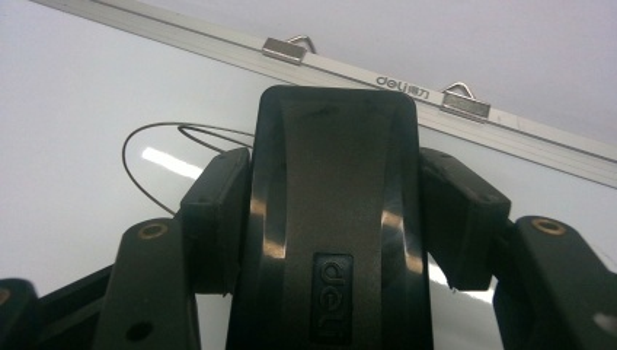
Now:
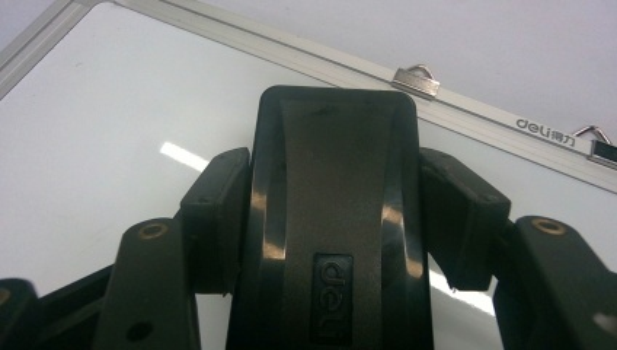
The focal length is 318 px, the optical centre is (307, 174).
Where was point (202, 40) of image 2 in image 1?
[90, 23]
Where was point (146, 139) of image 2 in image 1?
[28, 117]
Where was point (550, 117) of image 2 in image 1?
[423, 77]
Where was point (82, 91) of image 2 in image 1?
out of view
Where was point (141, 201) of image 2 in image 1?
[19, 175]
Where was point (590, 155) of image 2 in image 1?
[441, 105]
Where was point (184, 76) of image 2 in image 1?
[70, 58]
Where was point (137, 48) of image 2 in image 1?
[25, 34]
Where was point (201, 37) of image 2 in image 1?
[89, 20]
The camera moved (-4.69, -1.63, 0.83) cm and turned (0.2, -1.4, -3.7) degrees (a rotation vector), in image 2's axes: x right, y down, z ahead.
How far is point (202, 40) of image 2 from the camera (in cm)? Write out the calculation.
Same point in image 1: (90, 23)
Lens distortion: small
Corrected for the turn = (90, 23) rotated by (-0.2, 1.4, 3.7) degrees = (111, 14)
Parallax in x = 111 − 202 = -91 px
Pixels from centre = 111 − 307 = -196 px
Depth = (focal length × move right − pixels from centre × move ahead) / parallax = (318 × (-4.69) − (-196) × 0.83) / (-91) = (-1491.42 − (-162.68)) / (-91) = -1328.74 / (-91) = 14.6 cm
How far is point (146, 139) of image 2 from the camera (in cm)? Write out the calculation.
Same point in image 1: (28, 117)
Lens distortion: small
Corrected for the turn = (28, 117) rotated by (-0.2, 1.4, 3.7) degrees = (46, 102)
Parallax in x = 46 − 146 = -100 px
Pixels from centre = 46 − 307 = -261 px
Depth = (focal length × move right − pixels from centre × move ahead) / parallax = (318 × (-4.69) − (-261) × 0.83) / (-100) = (-1491.42 − (-216.63)) / (-100) = -1274.79 / (-100) = 12.7 cm
